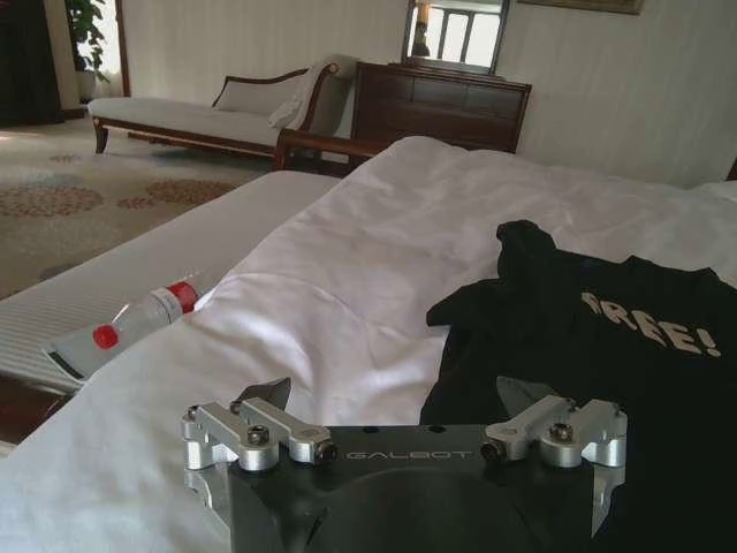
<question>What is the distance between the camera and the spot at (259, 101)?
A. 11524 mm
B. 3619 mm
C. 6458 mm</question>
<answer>B</answer>
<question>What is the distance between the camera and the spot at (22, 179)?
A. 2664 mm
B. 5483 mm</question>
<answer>A</answer>
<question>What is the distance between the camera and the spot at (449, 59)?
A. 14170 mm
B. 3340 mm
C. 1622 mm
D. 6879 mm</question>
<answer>B</answer>
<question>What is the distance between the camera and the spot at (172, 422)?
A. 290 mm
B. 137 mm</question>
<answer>A</answer>
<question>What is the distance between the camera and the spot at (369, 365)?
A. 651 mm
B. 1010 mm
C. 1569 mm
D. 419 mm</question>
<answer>D</answer>
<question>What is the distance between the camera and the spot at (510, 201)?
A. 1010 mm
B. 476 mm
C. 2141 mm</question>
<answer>A</answer>
